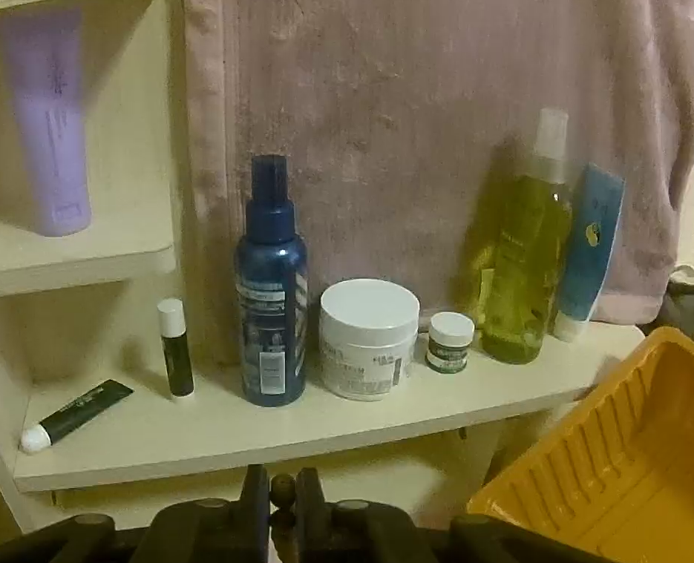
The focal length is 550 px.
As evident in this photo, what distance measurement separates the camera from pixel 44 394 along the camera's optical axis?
32.6cm

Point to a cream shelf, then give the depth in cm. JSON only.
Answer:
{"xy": [300, 423], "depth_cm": 32.6}

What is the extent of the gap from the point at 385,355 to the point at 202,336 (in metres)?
0.122

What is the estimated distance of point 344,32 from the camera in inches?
11.55

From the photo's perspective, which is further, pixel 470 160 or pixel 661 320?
pixel 661 320

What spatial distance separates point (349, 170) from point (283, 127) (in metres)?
0.049

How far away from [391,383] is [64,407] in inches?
8.18

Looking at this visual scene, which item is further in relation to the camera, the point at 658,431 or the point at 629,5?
the point at 658,431

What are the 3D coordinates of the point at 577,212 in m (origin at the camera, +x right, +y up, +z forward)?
(0.176, 0.056, 0.398)

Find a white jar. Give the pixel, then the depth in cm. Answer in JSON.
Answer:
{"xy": [367, 338], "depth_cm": 32.7}

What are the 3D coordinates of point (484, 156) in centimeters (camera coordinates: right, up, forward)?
(9.2, 8.4, 35.8)

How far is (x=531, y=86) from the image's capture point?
343 millimetres

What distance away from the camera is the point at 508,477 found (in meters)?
0.340

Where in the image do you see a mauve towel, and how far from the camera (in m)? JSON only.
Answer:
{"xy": [434, 60], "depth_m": 0.316}

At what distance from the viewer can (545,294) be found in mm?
373

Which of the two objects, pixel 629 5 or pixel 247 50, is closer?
pixel 247 50

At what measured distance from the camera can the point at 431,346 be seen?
376mm

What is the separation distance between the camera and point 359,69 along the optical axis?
1.006 feet

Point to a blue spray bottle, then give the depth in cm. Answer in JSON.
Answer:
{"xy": [271, 290], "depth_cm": 30.2}

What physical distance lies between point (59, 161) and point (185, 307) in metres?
0.139

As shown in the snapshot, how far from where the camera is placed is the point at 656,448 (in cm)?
38.4
